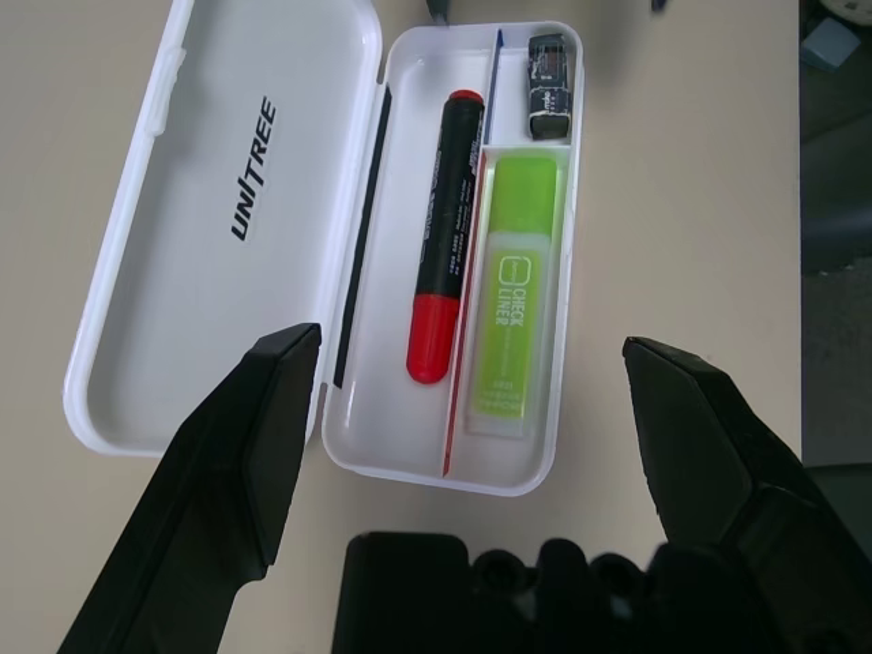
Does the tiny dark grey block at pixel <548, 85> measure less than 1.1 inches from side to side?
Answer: yep
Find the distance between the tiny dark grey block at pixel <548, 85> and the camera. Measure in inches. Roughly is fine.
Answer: 9 inches
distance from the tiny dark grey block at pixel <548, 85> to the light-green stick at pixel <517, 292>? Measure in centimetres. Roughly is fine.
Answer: 9 centimetres
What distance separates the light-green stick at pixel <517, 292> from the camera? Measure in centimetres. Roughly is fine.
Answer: 20 centimetres
